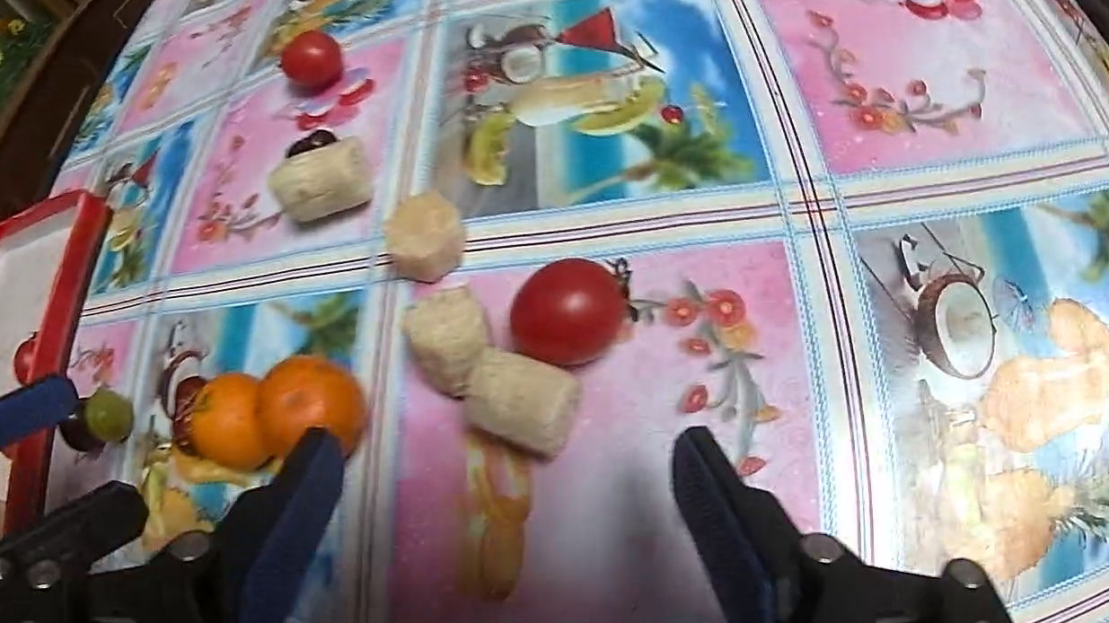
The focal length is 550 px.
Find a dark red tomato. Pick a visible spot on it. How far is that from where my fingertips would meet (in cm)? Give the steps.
Where the fingertips would meet: pixel (508, 448), depth ~ 12.9 cm
Dark red tomato: pixel (567, 313), depth ~ 14.5 cm
Ahead = object depth - fingertip depth = 14.5 - 12.9 = 1.6 cm
Right of the fingertips ~ 1.6 cm
Down from the fingertips ~ -3.2 cm
Straight-line distance = sqrt(ahead**2 + right**2 + down**2) = sqrt(1.6**2 + 1.6**2 + (-3.2)**2) = 3.9 cm
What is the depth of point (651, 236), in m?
0.17
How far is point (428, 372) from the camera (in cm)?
16.3
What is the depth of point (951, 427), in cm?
11.5
